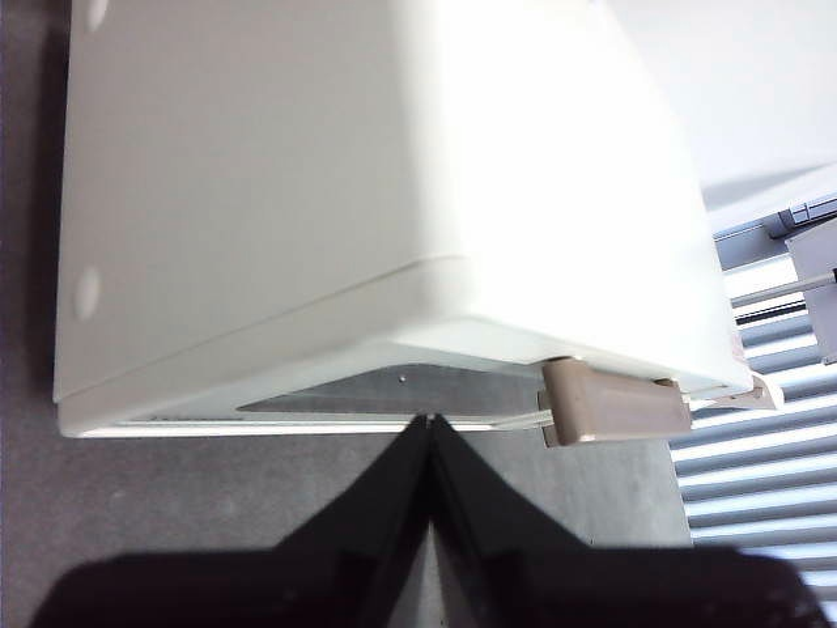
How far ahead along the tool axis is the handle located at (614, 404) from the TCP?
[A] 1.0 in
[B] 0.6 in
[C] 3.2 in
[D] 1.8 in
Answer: C
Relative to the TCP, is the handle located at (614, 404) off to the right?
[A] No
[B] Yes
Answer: B
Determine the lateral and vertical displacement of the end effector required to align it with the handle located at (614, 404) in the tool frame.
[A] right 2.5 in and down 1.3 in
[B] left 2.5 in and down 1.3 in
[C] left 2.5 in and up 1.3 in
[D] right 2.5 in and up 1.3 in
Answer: A
